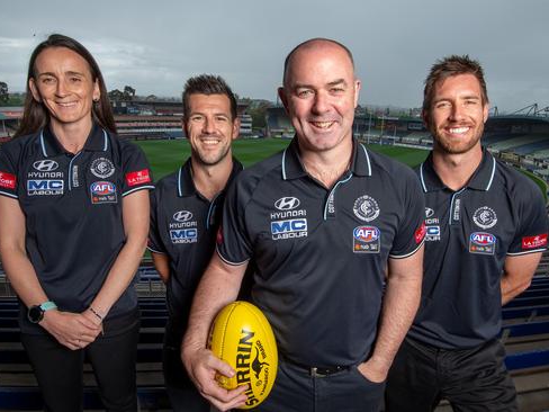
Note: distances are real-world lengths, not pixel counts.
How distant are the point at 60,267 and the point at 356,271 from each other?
1.53 m

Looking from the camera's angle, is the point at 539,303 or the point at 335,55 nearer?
the point at 335,55

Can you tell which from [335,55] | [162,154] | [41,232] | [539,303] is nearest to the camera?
[335,55]

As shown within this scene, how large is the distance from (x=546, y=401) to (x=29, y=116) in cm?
390

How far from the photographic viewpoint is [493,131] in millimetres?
58526

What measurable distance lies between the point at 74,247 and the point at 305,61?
58.5 inches

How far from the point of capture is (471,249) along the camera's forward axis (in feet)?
7.53

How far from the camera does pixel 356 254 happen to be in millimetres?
1774

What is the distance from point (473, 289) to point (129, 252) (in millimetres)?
1958

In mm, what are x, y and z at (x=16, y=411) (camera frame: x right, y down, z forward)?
(-1817, 1445, 2769)

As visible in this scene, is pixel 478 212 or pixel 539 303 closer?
pixel 478 212

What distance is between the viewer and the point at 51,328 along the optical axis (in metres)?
2.02

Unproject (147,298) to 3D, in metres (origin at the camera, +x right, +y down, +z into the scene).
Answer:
(-2.18, 1.59, 6.79)

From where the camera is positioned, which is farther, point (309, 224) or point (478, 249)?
point (478, 249)

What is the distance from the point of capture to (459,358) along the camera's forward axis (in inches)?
90.7

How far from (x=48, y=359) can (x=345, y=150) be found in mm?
1920

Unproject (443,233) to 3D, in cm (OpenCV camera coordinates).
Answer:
(99, 16, 233)

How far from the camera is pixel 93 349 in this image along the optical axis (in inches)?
86.6

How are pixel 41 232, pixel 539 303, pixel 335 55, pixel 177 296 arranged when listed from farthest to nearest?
pixel 539 303, pixel 177 296, pixel 41 232, pixel 335 55

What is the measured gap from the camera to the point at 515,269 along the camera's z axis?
2.47 metres

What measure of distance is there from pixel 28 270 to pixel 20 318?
0.29 m

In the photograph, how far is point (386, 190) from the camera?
6.00 feet

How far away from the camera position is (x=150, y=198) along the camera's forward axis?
2.42 meters
